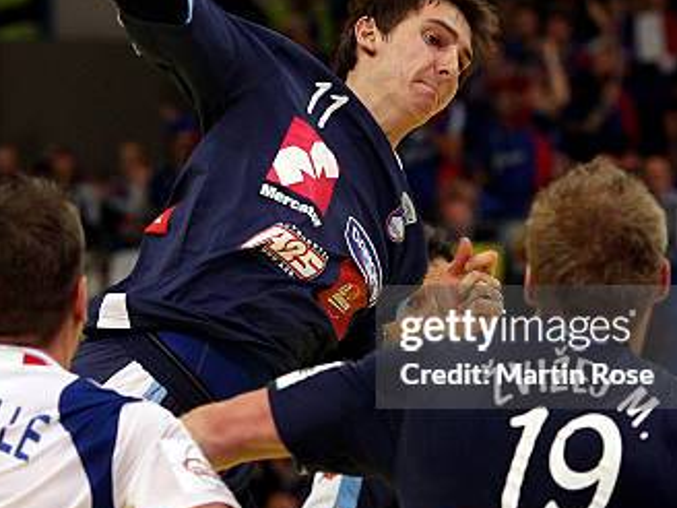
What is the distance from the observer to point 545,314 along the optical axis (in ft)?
16.4

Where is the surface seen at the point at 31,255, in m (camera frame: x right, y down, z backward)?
(-0.64, 0.00, -4.92)

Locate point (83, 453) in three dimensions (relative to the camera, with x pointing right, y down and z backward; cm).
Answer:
(-53, 41, -489)

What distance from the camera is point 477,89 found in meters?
22.5

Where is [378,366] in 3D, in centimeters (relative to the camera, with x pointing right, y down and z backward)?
(8, 23, -490)

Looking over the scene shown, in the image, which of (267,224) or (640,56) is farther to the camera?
(640,56)

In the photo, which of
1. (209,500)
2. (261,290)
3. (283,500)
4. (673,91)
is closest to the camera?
(209,500)

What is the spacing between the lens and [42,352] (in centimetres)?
502

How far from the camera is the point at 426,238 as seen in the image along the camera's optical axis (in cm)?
708

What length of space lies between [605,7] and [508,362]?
63.8 feet

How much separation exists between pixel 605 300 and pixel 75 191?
15.7 meters

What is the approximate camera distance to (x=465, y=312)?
5.47m

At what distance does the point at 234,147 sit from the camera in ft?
21.3

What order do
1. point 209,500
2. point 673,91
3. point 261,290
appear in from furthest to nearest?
point 673,91 → point 261,290 → point 209,500

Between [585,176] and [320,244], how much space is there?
1.50m

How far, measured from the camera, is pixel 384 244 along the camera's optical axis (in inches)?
266

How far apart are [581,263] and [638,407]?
320mm

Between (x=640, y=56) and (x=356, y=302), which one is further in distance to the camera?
(x=640, y=56)

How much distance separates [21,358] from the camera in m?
4.98

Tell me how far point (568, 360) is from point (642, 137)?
16074 millimetres

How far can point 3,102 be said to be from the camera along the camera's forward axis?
22492 millimetres

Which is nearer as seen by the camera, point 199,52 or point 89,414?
point 89,414

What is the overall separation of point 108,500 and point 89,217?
15.1 metres
